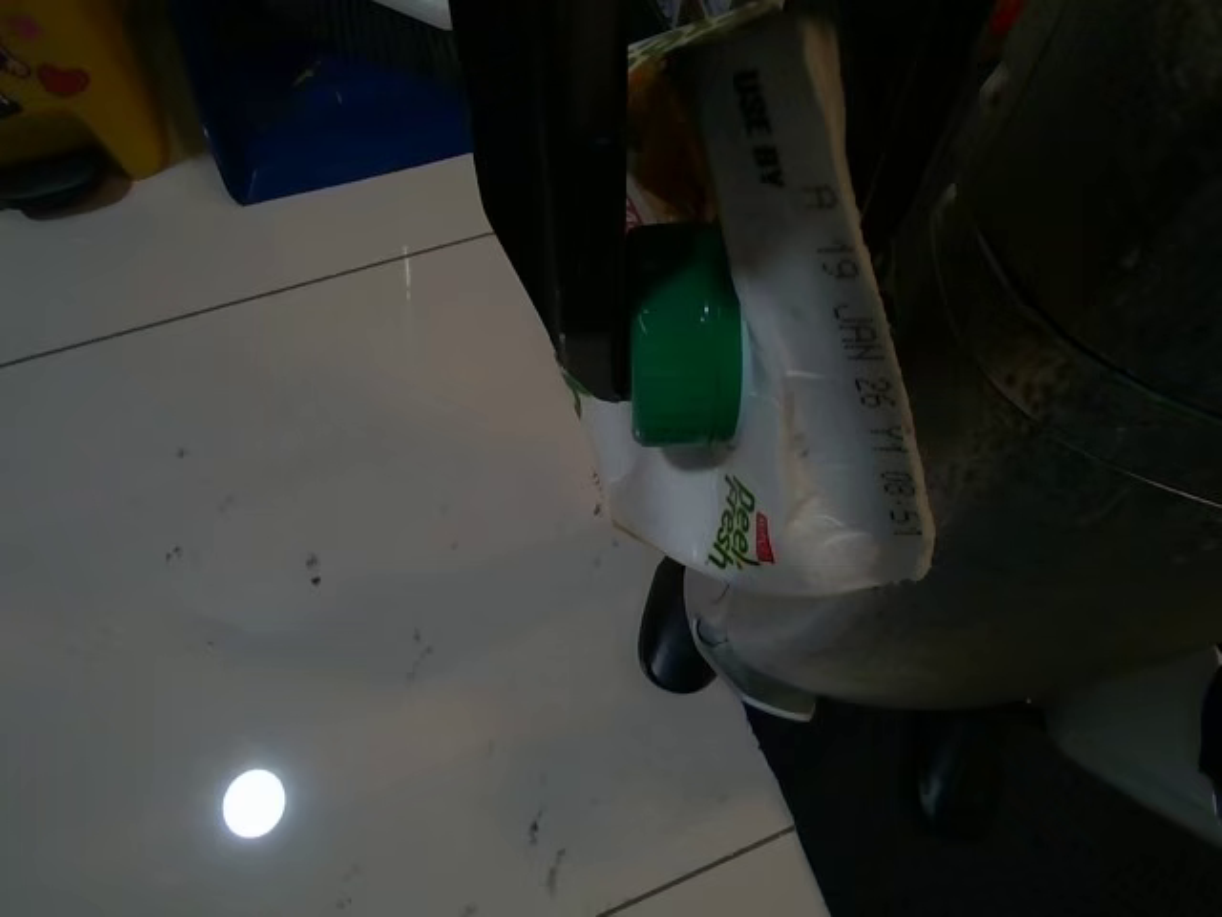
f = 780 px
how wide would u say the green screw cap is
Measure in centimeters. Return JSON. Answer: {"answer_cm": 1.2}
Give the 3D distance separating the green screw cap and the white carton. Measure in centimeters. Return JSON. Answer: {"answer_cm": 1.4}
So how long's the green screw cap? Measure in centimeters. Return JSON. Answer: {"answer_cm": 2.5}
